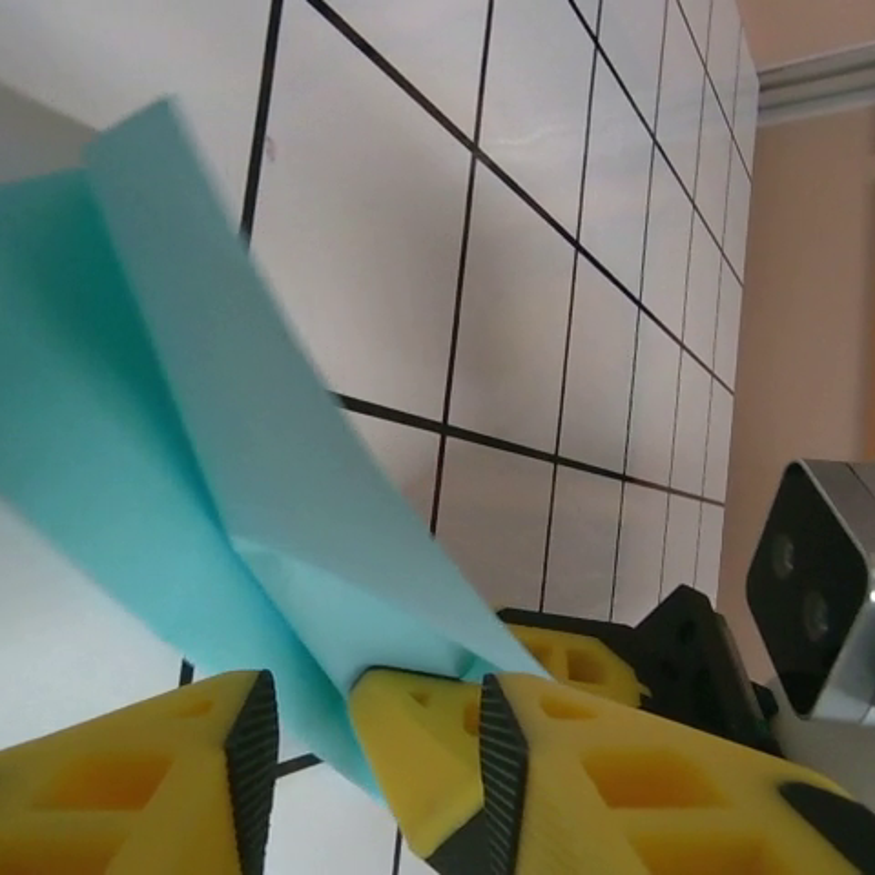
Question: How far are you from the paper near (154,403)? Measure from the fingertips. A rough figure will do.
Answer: The separation between the fingertips and the paper near (154,403) measures 0.08 m.

